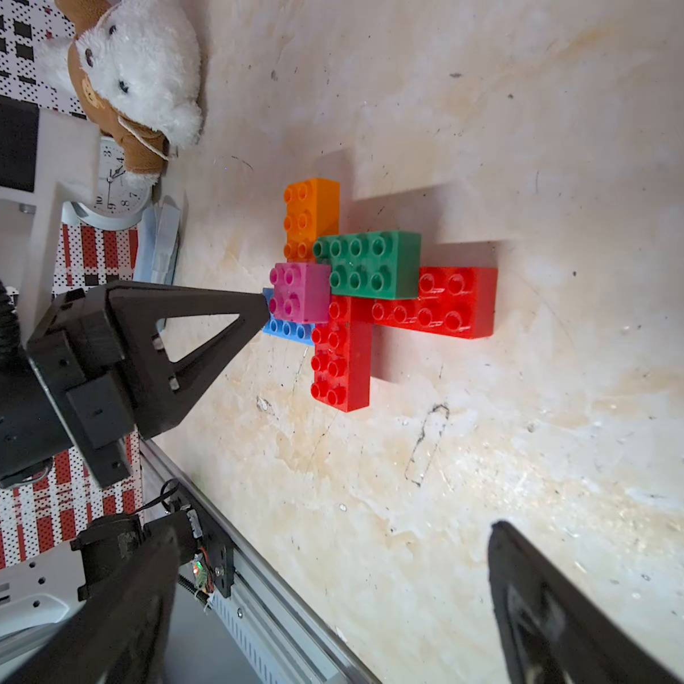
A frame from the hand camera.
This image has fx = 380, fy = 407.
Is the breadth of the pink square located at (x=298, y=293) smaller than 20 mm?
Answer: No.
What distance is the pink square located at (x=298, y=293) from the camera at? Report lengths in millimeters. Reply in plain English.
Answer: The picture puts the pink square located at (x=298, y=293) at a depth of 216 mm.
